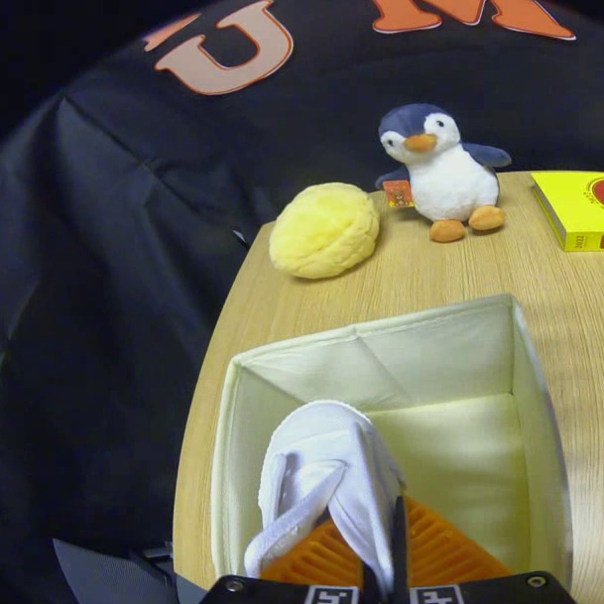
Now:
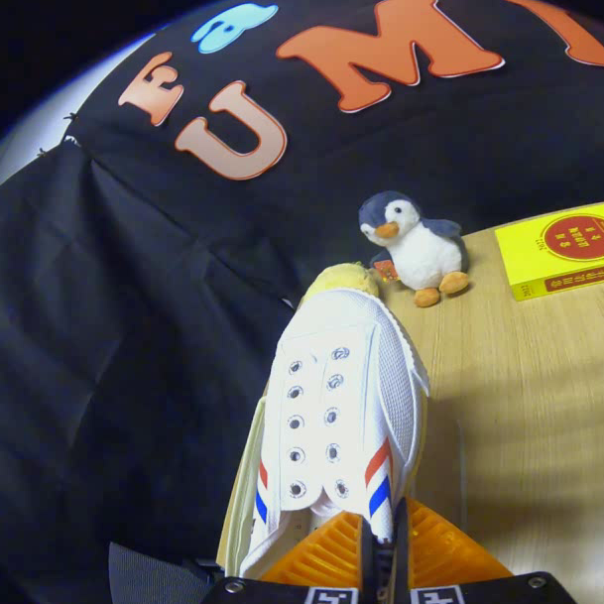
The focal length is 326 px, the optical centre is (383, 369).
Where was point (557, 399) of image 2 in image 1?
out of view
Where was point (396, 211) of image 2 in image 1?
[437, 124]
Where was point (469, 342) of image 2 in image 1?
[514, 292]
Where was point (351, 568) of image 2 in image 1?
on the gripper
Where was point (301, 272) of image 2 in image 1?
[259, 202]
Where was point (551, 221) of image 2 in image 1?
[597, 179]
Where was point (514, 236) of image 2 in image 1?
[557, 184]
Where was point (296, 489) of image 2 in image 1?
moved
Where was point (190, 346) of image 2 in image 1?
[121, 290]
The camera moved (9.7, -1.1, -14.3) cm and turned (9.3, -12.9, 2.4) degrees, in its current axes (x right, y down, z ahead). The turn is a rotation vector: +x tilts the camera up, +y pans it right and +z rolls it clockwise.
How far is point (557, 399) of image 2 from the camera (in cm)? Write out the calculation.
In image 1: out of view, so can't triangulate
Estimated depth ≈ 33.6 cm
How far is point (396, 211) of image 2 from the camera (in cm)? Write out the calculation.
In image 1: (437, 124)
Lens distortion: too large to triangulate
Estimated depth ≈ 44.8 cm
